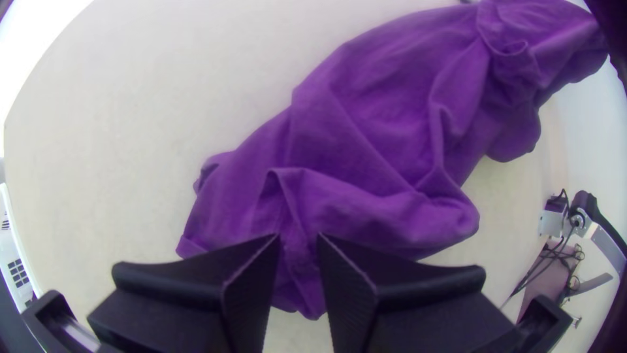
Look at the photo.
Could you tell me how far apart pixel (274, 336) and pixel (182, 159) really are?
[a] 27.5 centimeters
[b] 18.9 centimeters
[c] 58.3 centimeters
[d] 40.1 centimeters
[b] 18.9 centimeters
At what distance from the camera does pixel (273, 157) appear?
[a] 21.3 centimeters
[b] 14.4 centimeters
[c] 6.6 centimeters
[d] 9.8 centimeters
[b] 14.4 centimeters
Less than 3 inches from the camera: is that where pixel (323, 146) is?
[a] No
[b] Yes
[a] No
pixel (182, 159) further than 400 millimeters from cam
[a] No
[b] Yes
[a] No
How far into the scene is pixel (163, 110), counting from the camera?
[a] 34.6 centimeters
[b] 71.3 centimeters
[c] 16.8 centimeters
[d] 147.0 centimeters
[c] 16.8 centimeters
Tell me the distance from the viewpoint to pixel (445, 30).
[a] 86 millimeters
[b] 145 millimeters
[b] 145 millimeters
